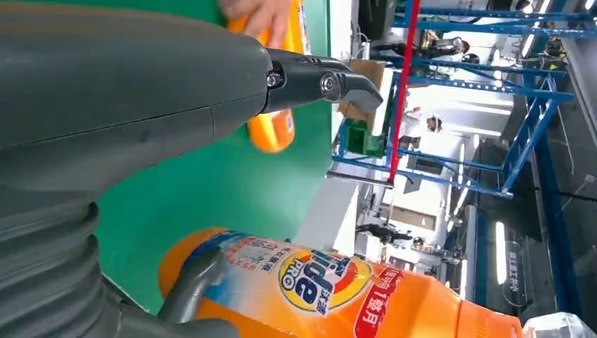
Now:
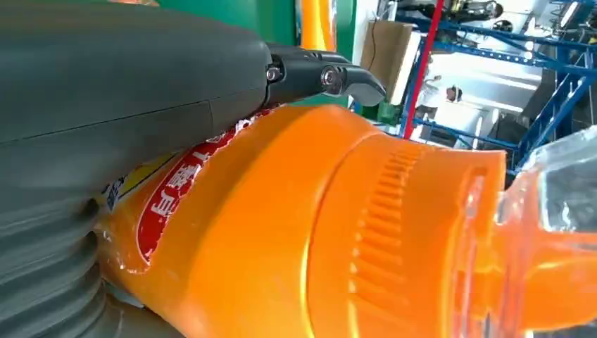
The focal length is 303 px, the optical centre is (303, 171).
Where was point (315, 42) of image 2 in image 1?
hidden
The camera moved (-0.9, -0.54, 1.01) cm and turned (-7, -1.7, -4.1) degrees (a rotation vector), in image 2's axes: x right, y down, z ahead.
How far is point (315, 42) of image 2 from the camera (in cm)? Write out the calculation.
In image 1: hidden, so can't triangulate
Estimated depth ≈ 54.2 cm
